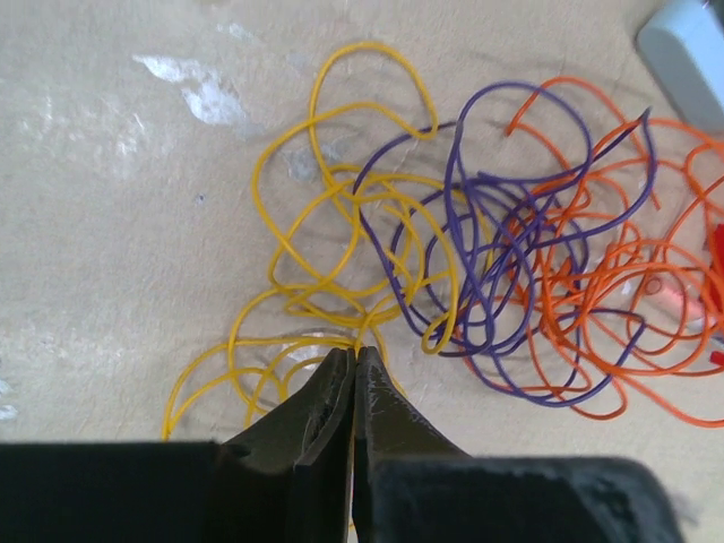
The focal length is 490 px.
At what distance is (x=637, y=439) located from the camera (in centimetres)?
24.7

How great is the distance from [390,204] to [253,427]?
0.117 m

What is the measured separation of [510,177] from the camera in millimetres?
195

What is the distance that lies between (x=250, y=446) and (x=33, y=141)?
133mm

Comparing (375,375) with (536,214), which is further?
(536,214)

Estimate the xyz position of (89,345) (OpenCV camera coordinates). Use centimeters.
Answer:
(-9.3, 2.5, 17.0)

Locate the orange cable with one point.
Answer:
[643, 283]

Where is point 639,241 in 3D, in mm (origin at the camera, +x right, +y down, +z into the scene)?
(118, -13, 200)

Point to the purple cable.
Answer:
(483, 261)

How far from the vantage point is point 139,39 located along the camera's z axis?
0.153 m

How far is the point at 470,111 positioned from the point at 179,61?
104 mm

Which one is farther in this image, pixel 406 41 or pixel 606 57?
pixel 606 57

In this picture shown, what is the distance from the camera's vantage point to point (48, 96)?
5.93 inches

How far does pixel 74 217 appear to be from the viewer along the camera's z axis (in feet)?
0.525

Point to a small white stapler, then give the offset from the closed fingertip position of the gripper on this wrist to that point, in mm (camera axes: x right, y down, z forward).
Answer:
(721,57), offset (139, -109, 32)

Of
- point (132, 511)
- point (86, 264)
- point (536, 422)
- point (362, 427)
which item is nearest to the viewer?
point (132, 511)

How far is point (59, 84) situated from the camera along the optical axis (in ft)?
0.495

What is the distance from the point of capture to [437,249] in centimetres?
19.4

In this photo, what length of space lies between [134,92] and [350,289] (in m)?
0.098

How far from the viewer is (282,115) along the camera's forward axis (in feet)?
0.553
